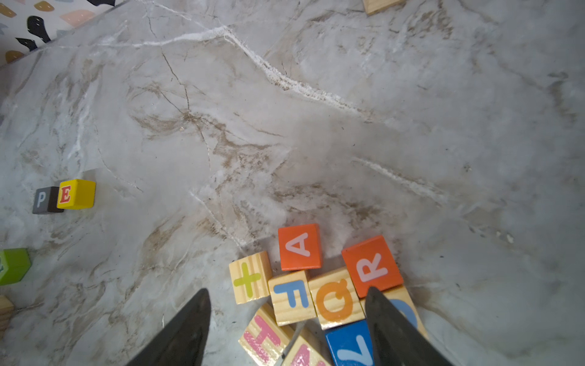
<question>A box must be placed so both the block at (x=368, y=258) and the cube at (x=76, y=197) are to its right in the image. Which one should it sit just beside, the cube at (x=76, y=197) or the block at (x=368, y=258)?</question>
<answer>The cube.</answer>
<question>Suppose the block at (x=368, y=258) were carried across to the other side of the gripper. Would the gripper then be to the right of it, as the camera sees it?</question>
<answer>Yes.</answer>
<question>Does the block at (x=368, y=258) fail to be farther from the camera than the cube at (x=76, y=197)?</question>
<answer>Yes.</answer>
